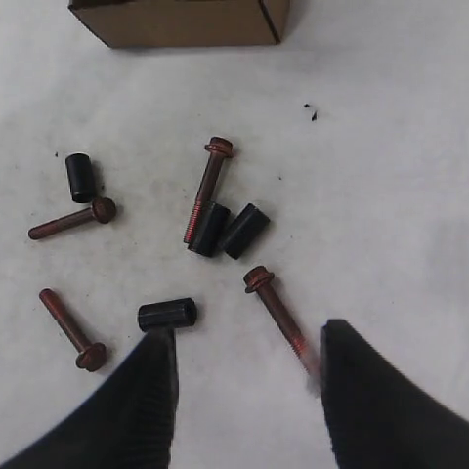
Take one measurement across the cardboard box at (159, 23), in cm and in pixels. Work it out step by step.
Actual size ≈ 14.8 cm
Edges: (83, 23), (284, 23)
Apparent size = 284 - 83 = 201 px
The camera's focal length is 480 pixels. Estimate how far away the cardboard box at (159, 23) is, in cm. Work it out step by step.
Depth = focal length * actual size / apparent size = 480 * 14.8 / 201 = 35.3 cm
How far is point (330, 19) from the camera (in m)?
0.33
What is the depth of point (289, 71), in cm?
33.0
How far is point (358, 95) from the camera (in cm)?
30.9
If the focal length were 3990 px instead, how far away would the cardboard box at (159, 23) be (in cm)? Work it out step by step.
Depth = focal length * actual size / apparent size = 3990 * 14.8 / 201 = 293.8 cm
